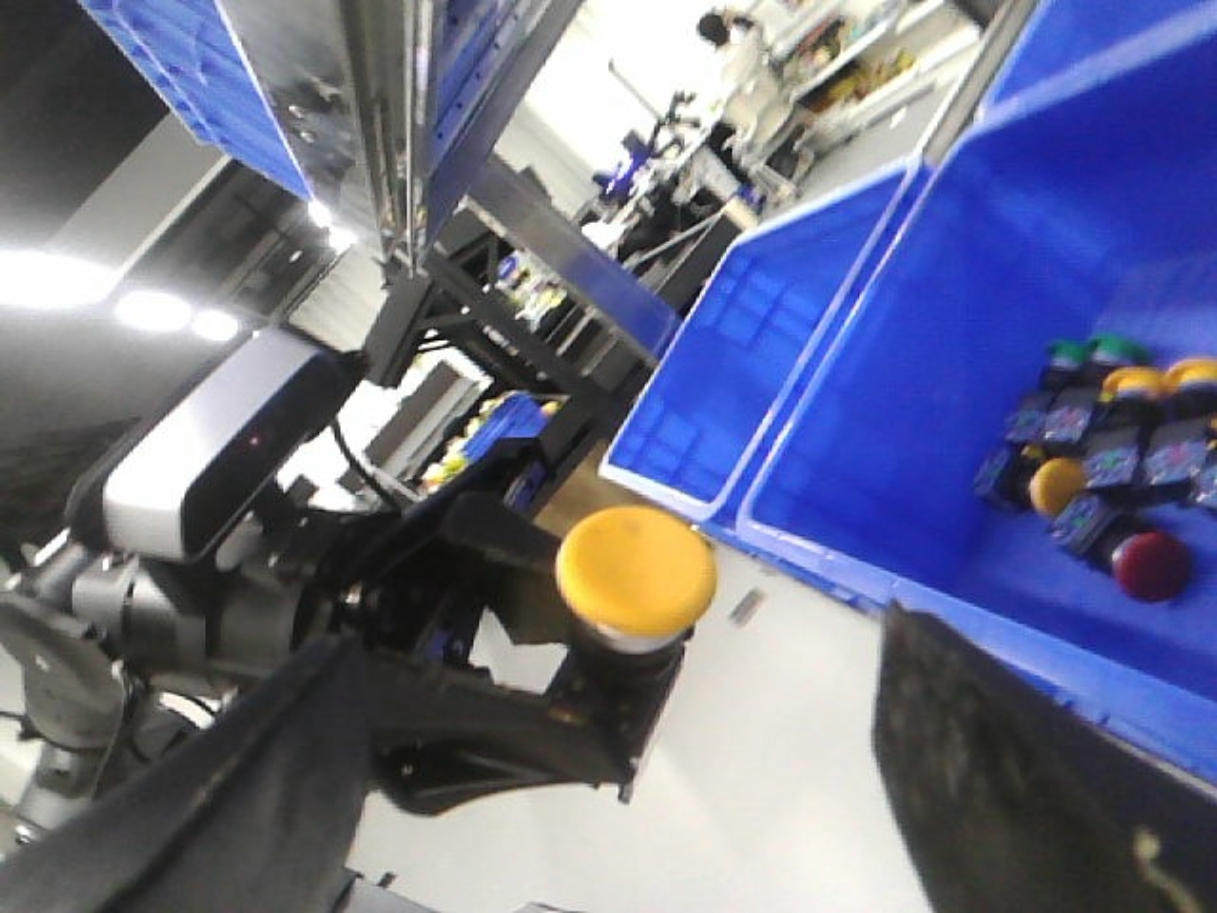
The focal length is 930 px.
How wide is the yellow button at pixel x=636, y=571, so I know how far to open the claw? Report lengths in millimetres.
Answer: 39 mm
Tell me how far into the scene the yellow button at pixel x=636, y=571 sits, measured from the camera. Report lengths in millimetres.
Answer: 223 mm
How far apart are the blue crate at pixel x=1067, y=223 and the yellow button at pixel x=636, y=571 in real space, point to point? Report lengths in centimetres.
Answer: 57.1 cm
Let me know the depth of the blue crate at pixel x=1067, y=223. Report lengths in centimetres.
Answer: 66.3 cm
